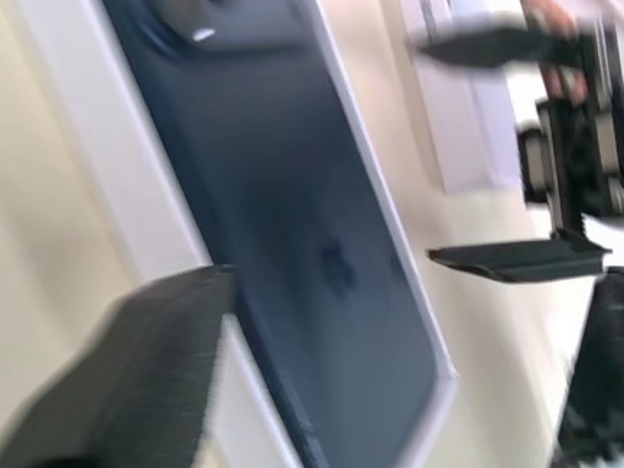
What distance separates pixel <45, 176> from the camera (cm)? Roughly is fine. 13 centimetres
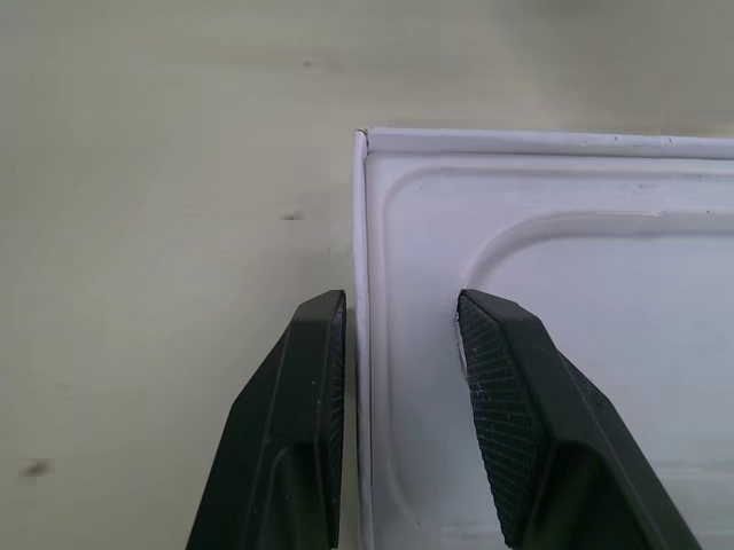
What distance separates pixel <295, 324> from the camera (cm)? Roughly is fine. 8 centimetres
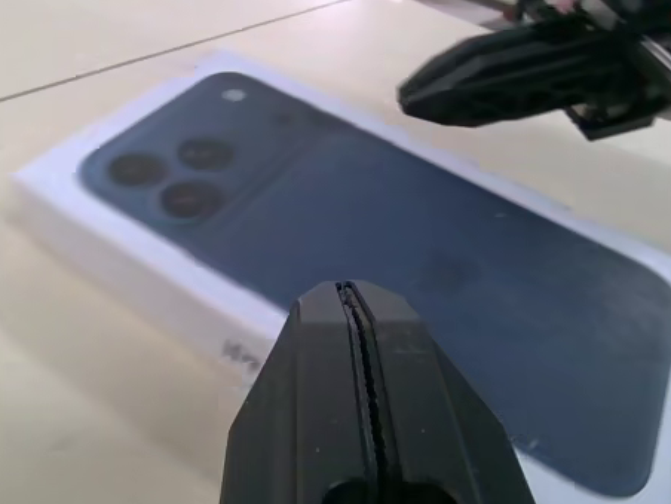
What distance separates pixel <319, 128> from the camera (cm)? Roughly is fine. 19 centimetres
